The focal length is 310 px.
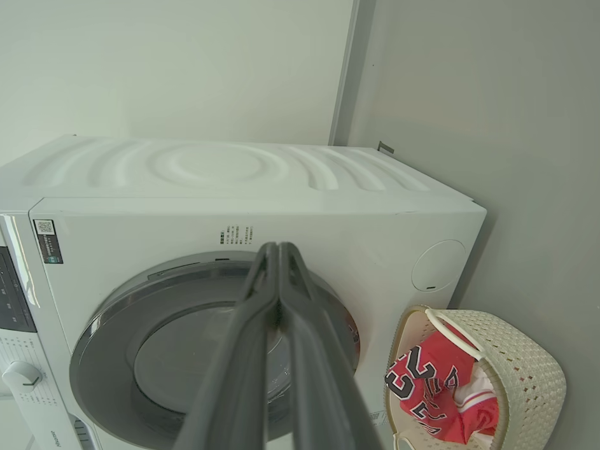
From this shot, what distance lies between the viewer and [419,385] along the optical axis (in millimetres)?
431

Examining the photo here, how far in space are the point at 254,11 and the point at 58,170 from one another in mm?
526

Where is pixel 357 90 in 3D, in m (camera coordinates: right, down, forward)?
(0.132, -0.312, 0.743)

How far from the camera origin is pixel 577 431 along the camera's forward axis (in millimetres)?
360

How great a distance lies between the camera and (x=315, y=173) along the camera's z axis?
1.441 ft

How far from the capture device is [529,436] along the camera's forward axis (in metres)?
0.341

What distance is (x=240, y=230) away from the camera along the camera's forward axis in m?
0.313

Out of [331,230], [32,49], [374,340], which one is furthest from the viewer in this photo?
[32,49]

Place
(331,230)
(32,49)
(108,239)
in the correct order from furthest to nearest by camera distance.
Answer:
(32,49) → (331,230) → (108,239)

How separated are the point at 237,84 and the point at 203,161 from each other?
355 mm

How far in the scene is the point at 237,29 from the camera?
65.0cm

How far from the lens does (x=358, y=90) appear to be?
74.2 cm

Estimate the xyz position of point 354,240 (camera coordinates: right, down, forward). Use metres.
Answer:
(0.059, 0.017, 0.359)

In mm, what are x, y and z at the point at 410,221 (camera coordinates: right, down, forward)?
(124, -3, 370)

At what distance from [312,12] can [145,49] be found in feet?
1.206

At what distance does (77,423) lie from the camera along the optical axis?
1.302 feet

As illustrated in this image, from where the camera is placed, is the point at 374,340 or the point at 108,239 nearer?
the point at 108,239

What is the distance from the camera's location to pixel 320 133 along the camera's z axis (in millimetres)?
811

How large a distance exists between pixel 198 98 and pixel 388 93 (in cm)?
41.2

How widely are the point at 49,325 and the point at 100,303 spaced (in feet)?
0.225

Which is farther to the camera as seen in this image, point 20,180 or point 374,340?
point 374,340

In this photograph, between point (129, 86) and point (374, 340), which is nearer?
point (374, 340)

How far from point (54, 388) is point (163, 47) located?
25.26 inches
